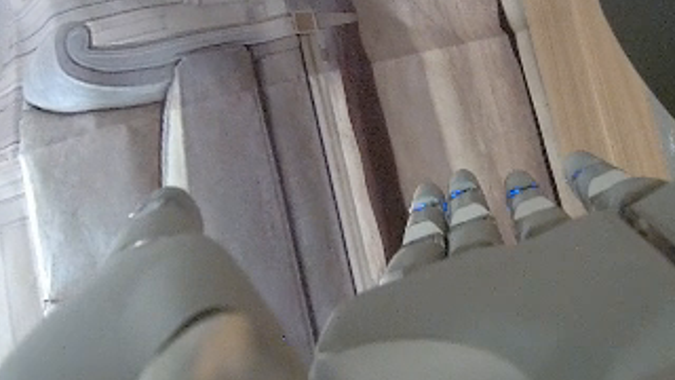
**Report the point-to-point distance between the spot at pixel <277, 195> and the spot at pixel <346, 273>. In centimeters, please. Tell me briefly.**
Best guess: 10.0 cm.

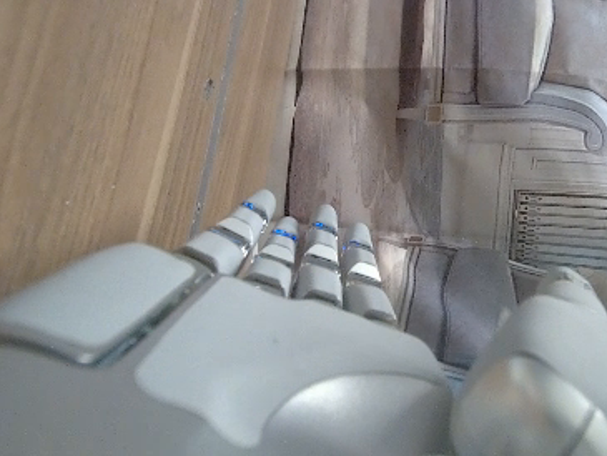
**Report the point-to-point distance between the spot at pixel <72, 110> and the spot at pixel <213, 17>. In centimeters, please. Tell me briefly.**
Best guess: 16.3 cm.

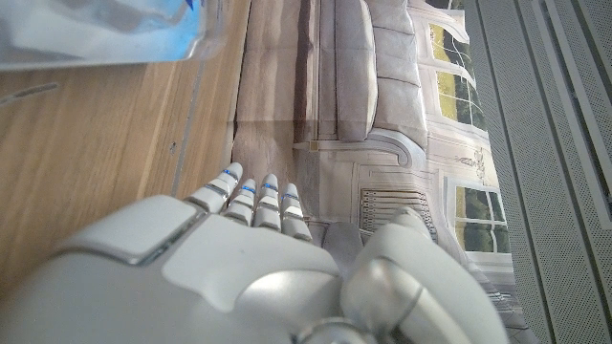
**Report the point-to-point distance between the spot at pixel <187, 136> and the spot at pixel <342, 42>. In centimeters, please. Tell me briefly.**
Best guess: 54.3 cm.

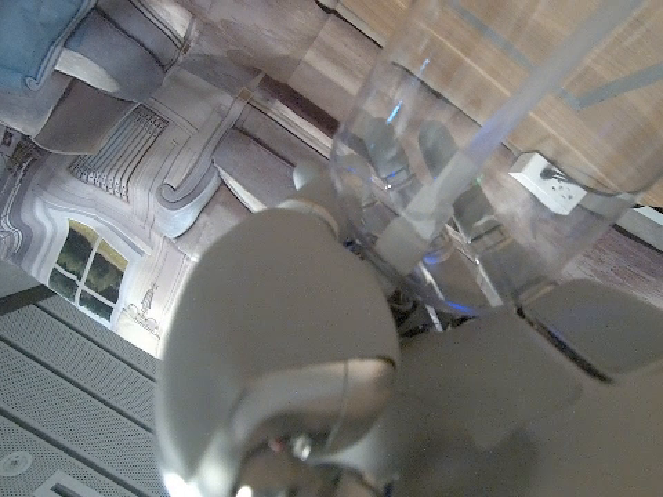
**Report the point-to-point distance between the spot at pixel <47, 361> and the spot at pixel <60, 159>. In centimeters, please. Tell me briefly.**
Best guess: 106.4 cm.

